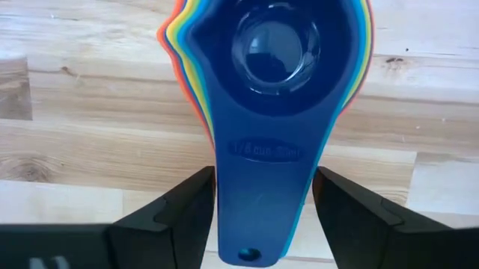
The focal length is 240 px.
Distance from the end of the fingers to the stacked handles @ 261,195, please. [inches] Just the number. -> 0.6
